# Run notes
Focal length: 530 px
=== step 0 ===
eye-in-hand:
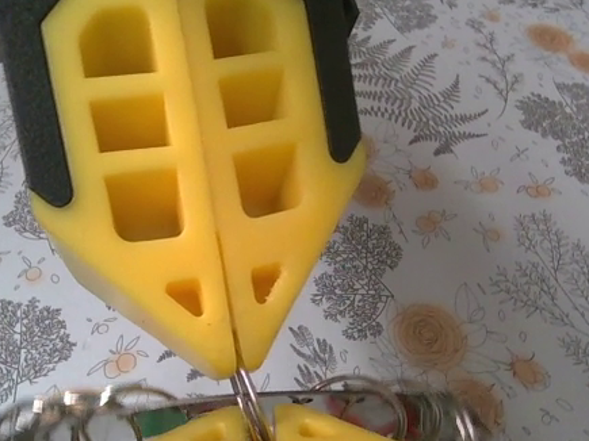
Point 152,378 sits 10.6 inches from the camera.
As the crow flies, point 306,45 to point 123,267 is 1.7 inches.
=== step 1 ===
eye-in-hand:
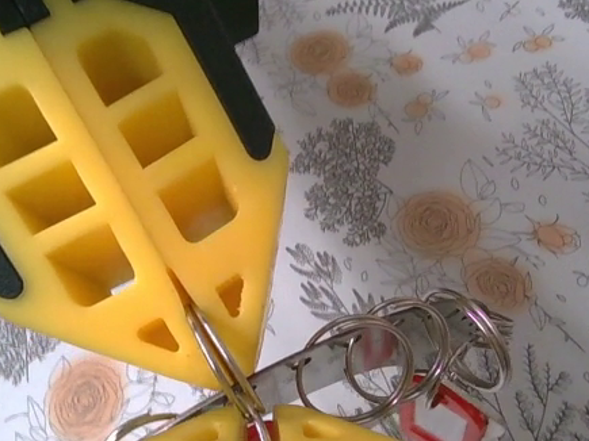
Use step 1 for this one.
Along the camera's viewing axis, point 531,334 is 9.5 inches out.
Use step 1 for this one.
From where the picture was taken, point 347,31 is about 14.1 inches away.
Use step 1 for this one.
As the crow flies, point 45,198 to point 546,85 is 12.1 inches.
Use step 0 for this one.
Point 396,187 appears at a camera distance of 14.3 inches.
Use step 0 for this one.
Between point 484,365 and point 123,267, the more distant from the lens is point 484,365.
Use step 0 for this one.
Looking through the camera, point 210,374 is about 3.3 inches away.
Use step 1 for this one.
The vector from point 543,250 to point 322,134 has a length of 5.2 inches.
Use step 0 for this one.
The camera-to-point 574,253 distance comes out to 13.5 inches.
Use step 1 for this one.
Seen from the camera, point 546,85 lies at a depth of 12.4 inches.
